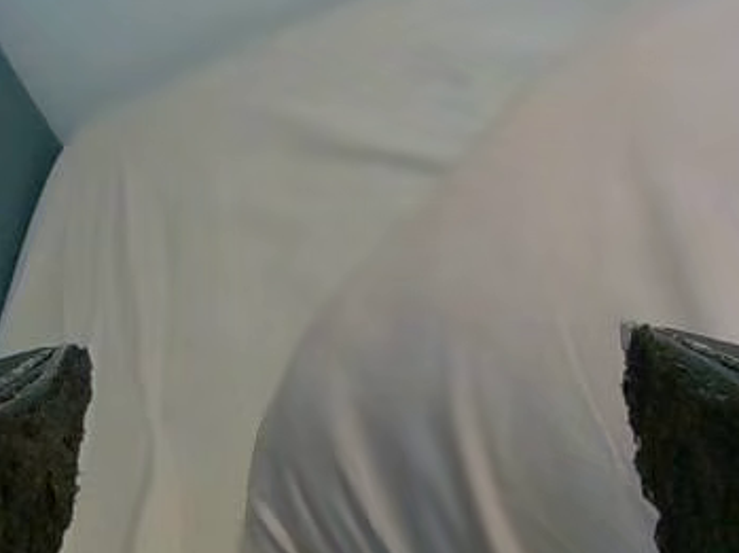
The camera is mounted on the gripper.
Input: What's the camera depth reading for pixel x=515, y=532 in centimetres? Number only.
Output: 21.5
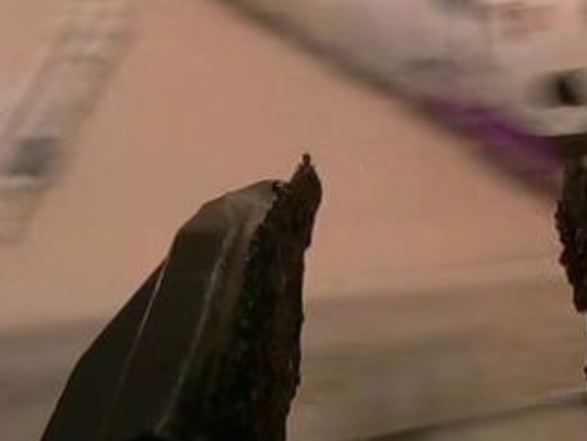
Input: What's the camera depth reading for pixel x=576, y=22 in centimetres? Number only.
Output: 29.5
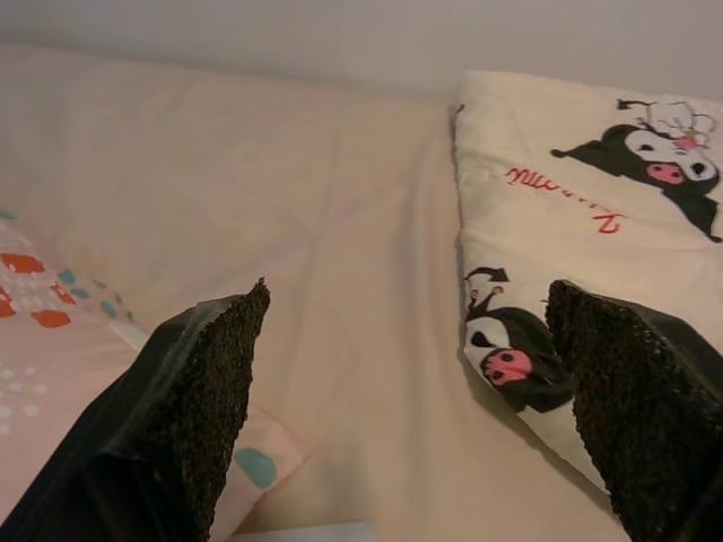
Input: What's the camera depth reading for pixel x=608, y=128 in centimetres? Number only.
Output: 65.2
